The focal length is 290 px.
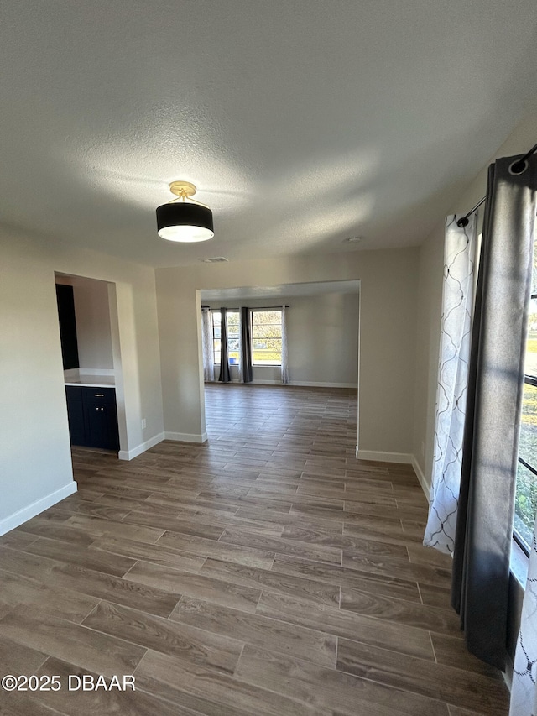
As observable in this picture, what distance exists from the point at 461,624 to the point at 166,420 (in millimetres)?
3713

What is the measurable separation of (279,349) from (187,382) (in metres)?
4.51

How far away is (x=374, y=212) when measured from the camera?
2.15m

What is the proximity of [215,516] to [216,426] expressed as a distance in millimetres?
2430

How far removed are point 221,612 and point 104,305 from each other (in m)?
4.14

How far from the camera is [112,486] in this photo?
9.69 ft

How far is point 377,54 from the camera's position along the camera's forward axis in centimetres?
90

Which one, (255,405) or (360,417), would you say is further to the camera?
(255,405)

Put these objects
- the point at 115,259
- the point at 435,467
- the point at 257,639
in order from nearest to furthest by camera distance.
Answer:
the point at 257,639 → the point at 435,467 → the point at 115,259

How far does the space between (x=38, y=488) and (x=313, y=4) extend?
3.49m

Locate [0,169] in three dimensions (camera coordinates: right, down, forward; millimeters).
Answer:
(-1382, -973, 1479)

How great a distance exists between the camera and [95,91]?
1016 millimetres

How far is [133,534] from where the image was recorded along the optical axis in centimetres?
223

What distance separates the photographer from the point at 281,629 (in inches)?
58.6

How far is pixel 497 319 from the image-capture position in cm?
119

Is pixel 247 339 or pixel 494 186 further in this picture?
pixel 247 339

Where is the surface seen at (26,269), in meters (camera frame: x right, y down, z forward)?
(-2.05, -0.75, 2.43)

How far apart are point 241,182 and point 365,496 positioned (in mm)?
2745

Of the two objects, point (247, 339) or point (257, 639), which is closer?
point (257, 639)

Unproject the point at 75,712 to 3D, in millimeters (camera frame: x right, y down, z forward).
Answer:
(-800, 1464, 1187)

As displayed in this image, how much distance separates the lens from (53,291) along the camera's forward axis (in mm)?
2641

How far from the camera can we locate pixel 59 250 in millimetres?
2678

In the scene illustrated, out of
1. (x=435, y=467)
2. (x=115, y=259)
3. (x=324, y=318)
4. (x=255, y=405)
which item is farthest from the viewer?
(x=324, y=318)
